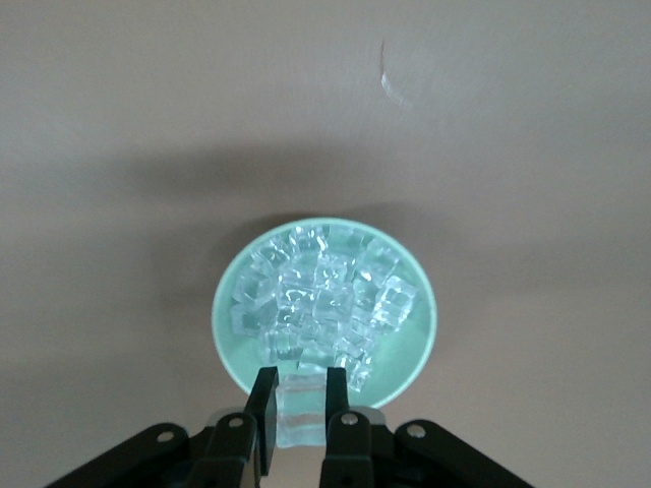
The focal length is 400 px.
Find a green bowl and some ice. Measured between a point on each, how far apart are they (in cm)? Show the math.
Green bowl: at (401, 355), depth ≈ 25.3 cm
Ice: at (254, 289), depth ≈ 24.5 cm
Gap across the image ≈ 10.2 cm
Depth gap = 25.3 − 24.5 = 0.8 cm
Straight-line distance = √(gap across the image² + depth gap²) = √(10.2² + 0.8²) = 10.2 cm
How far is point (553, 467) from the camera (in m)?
0.334
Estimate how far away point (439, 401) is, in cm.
31.4
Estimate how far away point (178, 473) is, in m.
0.105
